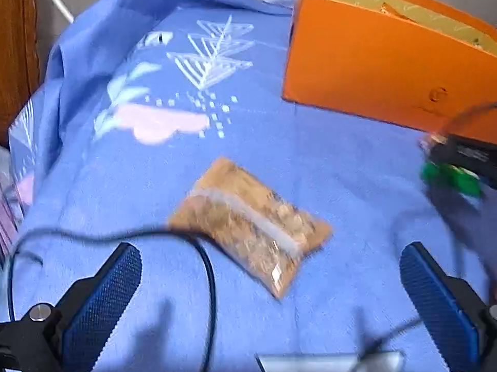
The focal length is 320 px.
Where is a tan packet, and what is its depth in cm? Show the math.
Pixel: (259, 228)
Edge pixels: (193, 187), (301, 259)
Span in the image = sqrt((301 - 193)^2 + (259 - 187)^2) = 130 px
Real span ≈ 8.2 cm
Depth = focal length * real span / span in the image = 320 * 8.2 / 130 = 20.2 cm
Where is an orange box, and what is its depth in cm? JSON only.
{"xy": [378, 50], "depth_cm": 27.2}
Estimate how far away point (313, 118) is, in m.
0.312
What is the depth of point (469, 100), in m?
0.292
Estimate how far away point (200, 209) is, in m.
0.190
